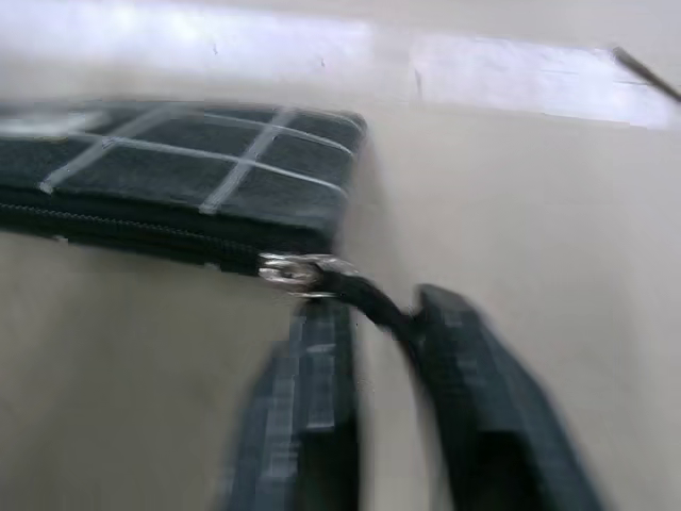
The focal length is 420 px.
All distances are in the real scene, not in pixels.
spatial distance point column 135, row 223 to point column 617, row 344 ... 0.130 m
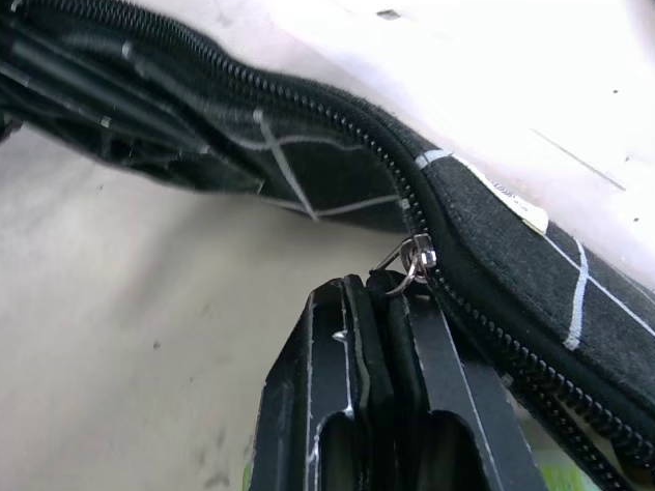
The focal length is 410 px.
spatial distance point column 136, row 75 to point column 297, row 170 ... 0.044 m
